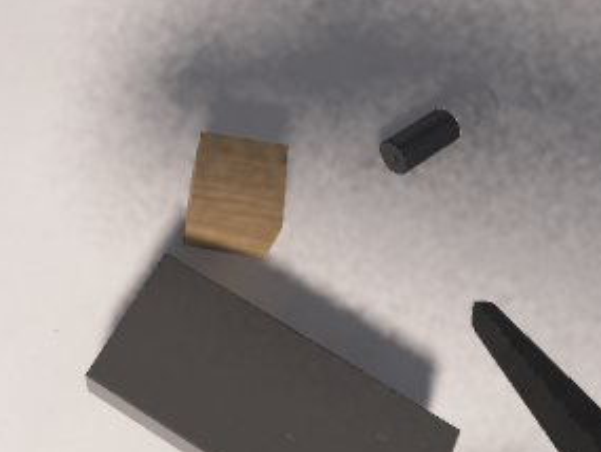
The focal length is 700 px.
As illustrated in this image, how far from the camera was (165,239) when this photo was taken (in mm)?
242

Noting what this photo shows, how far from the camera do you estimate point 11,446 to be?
20.7 cm

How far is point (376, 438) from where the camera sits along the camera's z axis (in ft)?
0.680

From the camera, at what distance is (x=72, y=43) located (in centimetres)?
26.3

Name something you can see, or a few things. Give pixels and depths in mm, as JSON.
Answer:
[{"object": "cube", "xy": [237, 195], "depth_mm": 223}, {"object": "battery", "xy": [439, 127], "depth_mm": 270}, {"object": "block", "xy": [277, 417], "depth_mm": 202}]

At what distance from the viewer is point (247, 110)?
0.270 metres

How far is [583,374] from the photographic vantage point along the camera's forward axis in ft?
0.859
